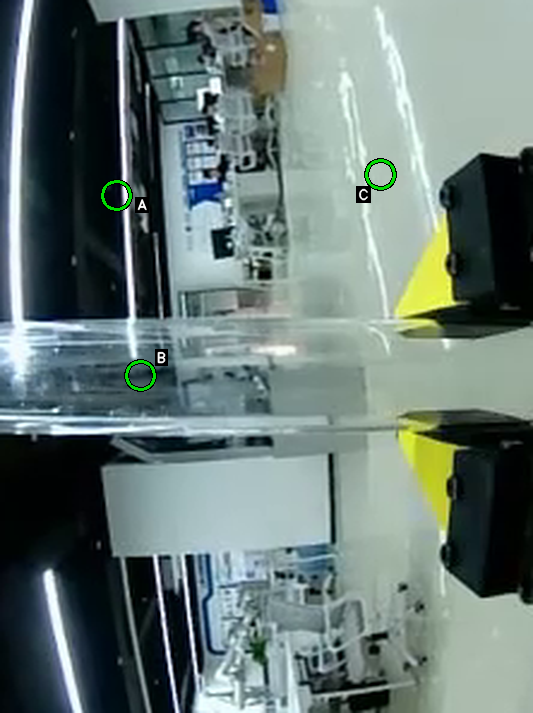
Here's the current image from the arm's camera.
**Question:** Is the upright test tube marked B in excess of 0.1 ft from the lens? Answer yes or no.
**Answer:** yes

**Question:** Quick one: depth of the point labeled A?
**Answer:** 16.7 ft

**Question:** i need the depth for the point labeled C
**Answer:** 9.4 ft

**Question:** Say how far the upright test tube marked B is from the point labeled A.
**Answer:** 18.1 ft

